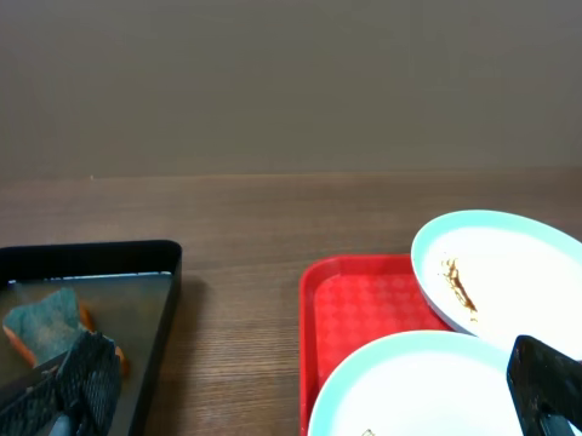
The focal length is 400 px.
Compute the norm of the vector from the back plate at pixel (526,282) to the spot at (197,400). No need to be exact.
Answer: 31cm
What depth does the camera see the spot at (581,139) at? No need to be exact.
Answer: 61cm
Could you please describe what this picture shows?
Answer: A wooden table holds a dark tray on the left and a red tray with pale dishes on the right, with black gripper fingers visible at the lower edges.
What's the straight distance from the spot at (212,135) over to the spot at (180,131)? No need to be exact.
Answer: 5cm
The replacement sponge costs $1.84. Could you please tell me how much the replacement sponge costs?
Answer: The replacement sponge costs $1.84.
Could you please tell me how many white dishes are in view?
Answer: There are two white dishes in view.
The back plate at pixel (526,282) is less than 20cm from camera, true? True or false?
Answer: False
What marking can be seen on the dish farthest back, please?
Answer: A brownish streak or smear
